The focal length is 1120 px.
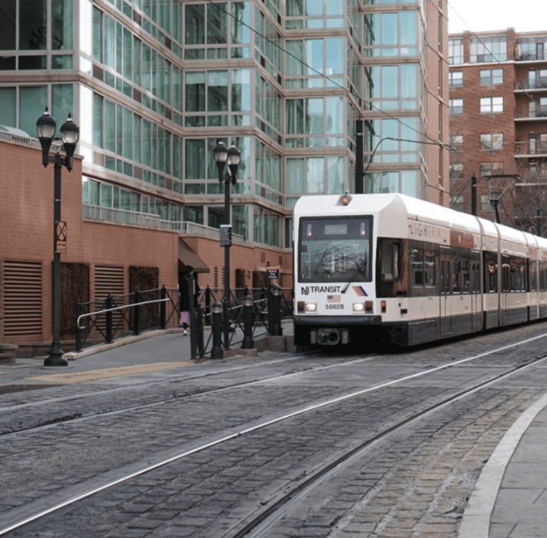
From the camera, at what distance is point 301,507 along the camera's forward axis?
7.27 meters

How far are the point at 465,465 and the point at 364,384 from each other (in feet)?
26.0

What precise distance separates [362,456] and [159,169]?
34847 mm

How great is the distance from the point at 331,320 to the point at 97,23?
16495mm

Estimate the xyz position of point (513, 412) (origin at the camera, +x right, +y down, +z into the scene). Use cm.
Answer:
(270, 162, 1258)

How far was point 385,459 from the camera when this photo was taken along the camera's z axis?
939cm

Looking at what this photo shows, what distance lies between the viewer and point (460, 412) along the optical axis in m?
12.8

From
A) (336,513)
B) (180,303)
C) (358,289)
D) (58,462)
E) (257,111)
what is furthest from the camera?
(257,111)

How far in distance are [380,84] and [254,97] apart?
16107mm

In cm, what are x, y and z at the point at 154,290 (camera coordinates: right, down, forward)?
(-308, 55, 2897)

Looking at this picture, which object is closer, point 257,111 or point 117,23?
point 117,23

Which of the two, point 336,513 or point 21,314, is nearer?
point 336,513

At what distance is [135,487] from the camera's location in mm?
8078

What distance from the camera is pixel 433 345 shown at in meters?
28.2

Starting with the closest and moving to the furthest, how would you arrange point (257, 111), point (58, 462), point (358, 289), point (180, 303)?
point (58, 462) → point (358, 289) → point (180, 303) → point (257, 111)

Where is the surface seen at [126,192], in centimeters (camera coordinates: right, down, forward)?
(-515, -271, 3919)

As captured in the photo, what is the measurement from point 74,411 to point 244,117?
1409 inches

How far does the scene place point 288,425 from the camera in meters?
11.8

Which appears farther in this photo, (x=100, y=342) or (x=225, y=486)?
(x=100, y=342)

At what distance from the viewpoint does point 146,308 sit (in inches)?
1153

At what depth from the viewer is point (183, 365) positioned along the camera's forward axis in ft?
69.9

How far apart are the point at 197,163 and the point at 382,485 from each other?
4061cm

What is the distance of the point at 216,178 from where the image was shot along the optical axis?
47.8m
